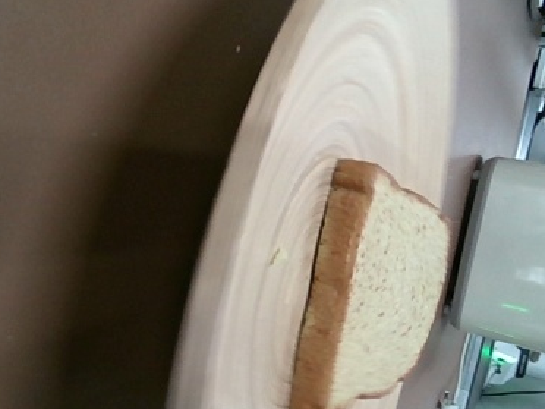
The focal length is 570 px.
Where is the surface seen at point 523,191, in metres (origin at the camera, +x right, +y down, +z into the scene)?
(0.330, -0.017, 0.771)

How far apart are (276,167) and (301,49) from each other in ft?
0.119

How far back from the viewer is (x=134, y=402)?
172mm

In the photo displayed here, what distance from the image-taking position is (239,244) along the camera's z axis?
0.132 m

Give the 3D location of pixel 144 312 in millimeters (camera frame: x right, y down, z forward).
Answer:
(-39, 33, 169)

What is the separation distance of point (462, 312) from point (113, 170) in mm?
767

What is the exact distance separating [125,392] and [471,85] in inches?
22.78

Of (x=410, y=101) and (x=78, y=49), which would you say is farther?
(x=410, y=101)

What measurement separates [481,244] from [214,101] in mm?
699

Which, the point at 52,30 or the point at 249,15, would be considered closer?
the point at 52,30

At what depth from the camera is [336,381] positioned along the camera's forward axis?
0.216 m

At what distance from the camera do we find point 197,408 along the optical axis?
0.122 meters

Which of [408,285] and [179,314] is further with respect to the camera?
[408,285]

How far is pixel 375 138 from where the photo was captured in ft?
0.823

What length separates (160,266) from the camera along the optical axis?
17.2 cm

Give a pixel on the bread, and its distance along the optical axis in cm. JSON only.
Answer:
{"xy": [375, 283], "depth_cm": 23.6}

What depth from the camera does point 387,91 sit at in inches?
9.79

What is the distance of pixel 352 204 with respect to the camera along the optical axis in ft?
0.703
